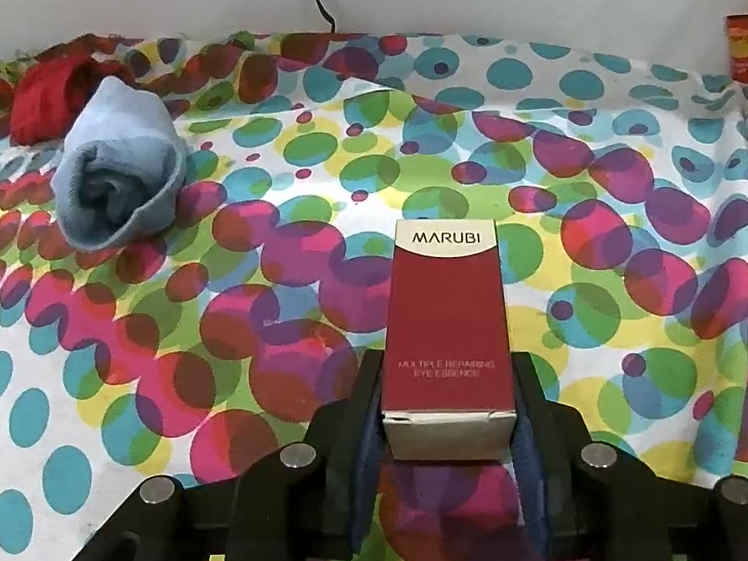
Q1. Find a rolled blue sock and give the pixel.
A1. [119, 176]

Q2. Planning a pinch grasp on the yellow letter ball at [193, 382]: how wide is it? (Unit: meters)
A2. I don't see any yellow letter ball in this image.

Q3. Give a pixel on the dark red MARUBI box, and its distance along the optical axis in meters.
A3. [449, 322], 0.108 meters

Q4. Any dotted tablecloth in view?
A4. Yes.

Q5. Give the pixel coordinates of the red cloth.
A5. [50, 91]

